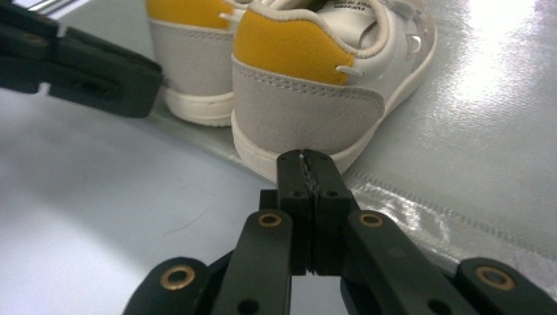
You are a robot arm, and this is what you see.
Q: camera to the surface at (175, 130) distance pls
A: Its depth is about 6.4 inches.
Q: distance the surface at (49, 134) and the surface at (380, 163)
A: It's about 7.6 inches.
Q: Estimate the distance from the camera to the surface at (527, 271).
A: Roughly 4.3 inches from the viewpoint.
Q: Let me check the distance from the surface at (175, 130) to the surface at (502, 168).
A: Estimated: 6.7 inches.
Q: quick check: the surface at (502, 168) or the surface at (49, 134) closer to cam?
A: The surface at (502, 168) is closer to the camera.
Q: How far is the surface at (326, 290) from me, looking through this camera?
A: Roughly 4.4 inches from the viewpoint.
Q: What is the depth value of the surface at (380, 163)?
A: Estimated at 5.6 inches.
Q: Less than 2 inches between the lens and the surface at (472, 247)?
A: No.
